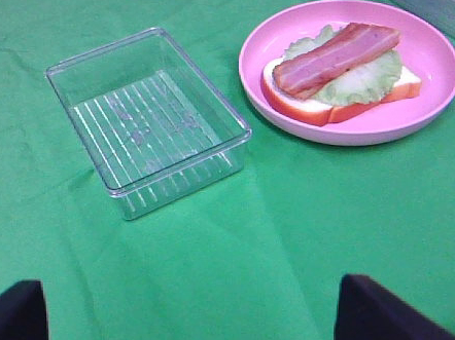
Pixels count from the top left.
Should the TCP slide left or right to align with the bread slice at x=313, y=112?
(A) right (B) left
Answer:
A
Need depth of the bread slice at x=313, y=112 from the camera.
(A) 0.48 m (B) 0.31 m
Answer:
A
